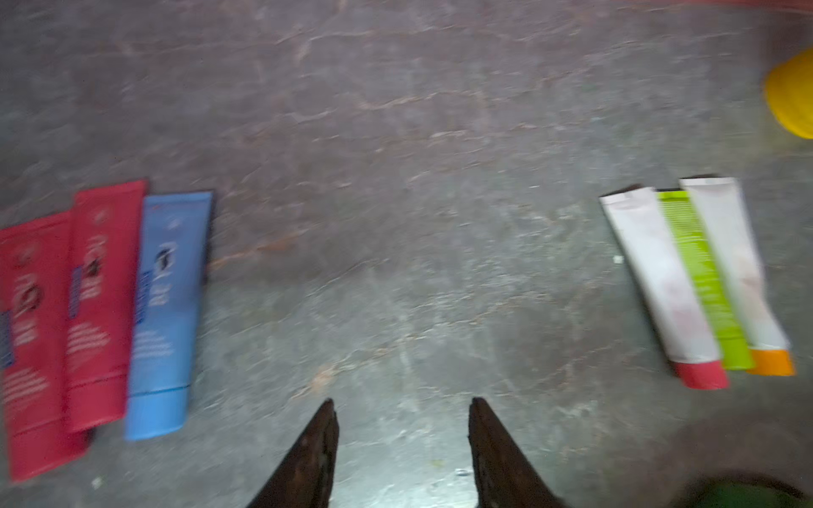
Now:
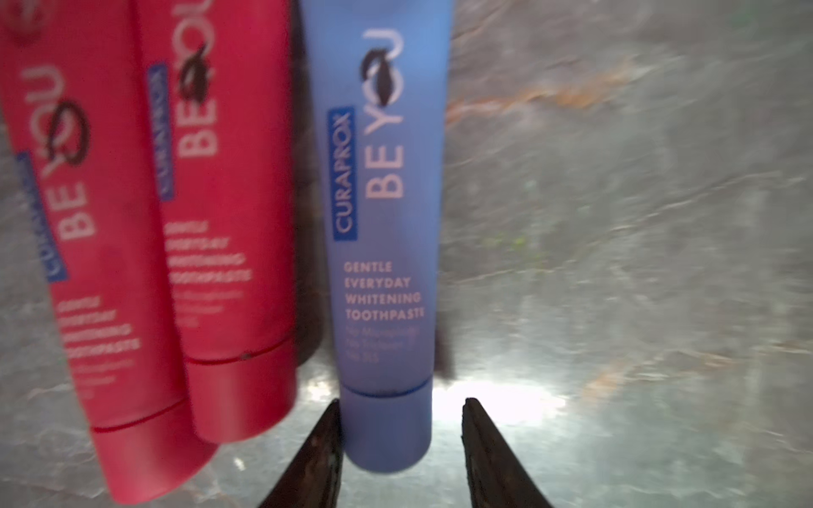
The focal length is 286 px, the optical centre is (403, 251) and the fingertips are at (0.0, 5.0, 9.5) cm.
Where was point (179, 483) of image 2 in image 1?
[56, 464]
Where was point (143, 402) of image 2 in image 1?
[43, 415]
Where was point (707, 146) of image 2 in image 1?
[340, 254]
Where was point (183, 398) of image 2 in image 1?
[66, 415]
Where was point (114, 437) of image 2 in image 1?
[23, 437]
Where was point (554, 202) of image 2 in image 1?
[275, 288]
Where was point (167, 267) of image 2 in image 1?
[67, 347]
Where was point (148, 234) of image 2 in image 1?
[61, 335]
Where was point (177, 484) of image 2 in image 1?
[55, 464]
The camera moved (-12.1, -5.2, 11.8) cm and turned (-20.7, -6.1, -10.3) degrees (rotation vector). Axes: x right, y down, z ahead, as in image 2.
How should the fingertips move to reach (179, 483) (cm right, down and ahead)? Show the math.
In image 1: (56, 464)
Lens distortion: small
Without the rotation = (56, 464) rotated by (20.7, 6.1, 10.3) degrees = (143, 275)
Parallax in y = 275 − 483 = -208 px
Pixels from centre = 275 − 251 = 24 px
Depth = (focal length × move down − pixels from centre × move ahead) ÷ parallax = (286 × (-5.2) − 24 × 11.8) ÷ (-208) = (-1487.2 − 283.2) ÷ (-208) = -1770.4 ÷ (-208) = 8.5 cm
Right of the camera ≈ -6.7 cm
Down from the camera ≈ 6.5 cm
From the fingertips = (right, down, depth) − fingertips = (-6.7, 6.5, 8.5) − (0.0, 5.0, 9.5) = (-6.7, 1.5, -1.0) cm
Between the fingers? no
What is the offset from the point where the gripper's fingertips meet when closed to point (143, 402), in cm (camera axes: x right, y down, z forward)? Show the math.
In image 1: (43, 415)
Lens distortion: small
Without the rotation = (43, 415) rotated by (20.7, 6.1, 10.3) degrees = (127, 238)
Parallax in y = 238 − 402 = -164 px
Pixels from centre = 238 − 251 = -13 px
Depth = (focal length × move down − pixels from centre × move ahead) ÷ parallax = (286 × (-5.2) − (-13) × 11.8) ÷ (-164) = (-1487.2 − (-153.4)) ÷ (-164) = -1333.8 ÷ (-164) = 8.1 cm
Right of the camera ≈ -7.4 cm
Down from the camera ≈ 4.0 cm
From the fingertips = (right, down, depth) − fingertips = (-7.4, 4.0, 8.1) − (0.0, 5.0, 9.5) = (-7.4, -1.0, -1.4) cm
Between the fingers? no
